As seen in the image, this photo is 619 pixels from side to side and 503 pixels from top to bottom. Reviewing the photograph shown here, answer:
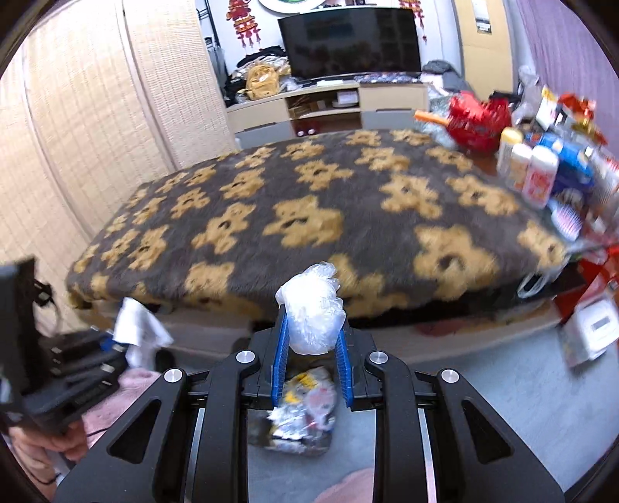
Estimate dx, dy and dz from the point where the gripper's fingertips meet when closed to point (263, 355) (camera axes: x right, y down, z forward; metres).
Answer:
(-0.018, 0.001, -0.048)

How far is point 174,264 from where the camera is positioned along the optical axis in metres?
0.345

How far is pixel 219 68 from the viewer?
1511 mm

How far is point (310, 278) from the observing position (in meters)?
0.128

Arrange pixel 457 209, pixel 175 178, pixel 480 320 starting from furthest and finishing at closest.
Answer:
1. pixel 175 178
2. pixel 480 320
3. pixel 457 209

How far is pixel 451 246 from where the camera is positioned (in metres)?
0.257

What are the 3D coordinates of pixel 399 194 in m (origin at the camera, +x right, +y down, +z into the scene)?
(0.145, -0.096, 0.353)

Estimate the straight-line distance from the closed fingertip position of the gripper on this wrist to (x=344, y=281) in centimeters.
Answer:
14.2

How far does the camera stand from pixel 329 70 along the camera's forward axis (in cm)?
146.6

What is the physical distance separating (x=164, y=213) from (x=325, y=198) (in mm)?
393

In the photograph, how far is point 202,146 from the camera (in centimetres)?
100.4

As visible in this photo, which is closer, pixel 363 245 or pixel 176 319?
pixel 363 245

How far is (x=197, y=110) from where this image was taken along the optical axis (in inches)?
35.98

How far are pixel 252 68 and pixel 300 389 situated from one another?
1.924 metres

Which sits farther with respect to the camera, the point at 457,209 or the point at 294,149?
the point at 294,149

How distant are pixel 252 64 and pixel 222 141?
0.856 m

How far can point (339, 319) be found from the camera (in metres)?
0.115

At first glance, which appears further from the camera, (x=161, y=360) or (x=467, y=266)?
(x=161, y=360)

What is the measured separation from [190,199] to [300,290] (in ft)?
1.634

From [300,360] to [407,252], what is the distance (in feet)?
1.134

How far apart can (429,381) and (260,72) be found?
1.906 m

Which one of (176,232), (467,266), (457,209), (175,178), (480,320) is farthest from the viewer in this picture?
(175,178)

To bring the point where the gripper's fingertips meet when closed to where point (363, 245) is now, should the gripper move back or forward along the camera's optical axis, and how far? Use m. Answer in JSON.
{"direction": "forward", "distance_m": 0.161}

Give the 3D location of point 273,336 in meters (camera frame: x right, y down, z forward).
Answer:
(-0.014, 0.033, 0.093)

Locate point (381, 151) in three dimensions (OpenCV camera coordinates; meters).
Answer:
(0.165, -0.234, 0.490)

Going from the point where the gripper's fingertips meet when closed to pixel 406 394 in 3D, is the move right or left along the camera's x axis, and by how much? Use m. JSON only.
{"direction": "right", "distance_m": 0.027}

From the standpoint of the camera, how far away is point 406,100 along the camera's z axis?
1.266 metres
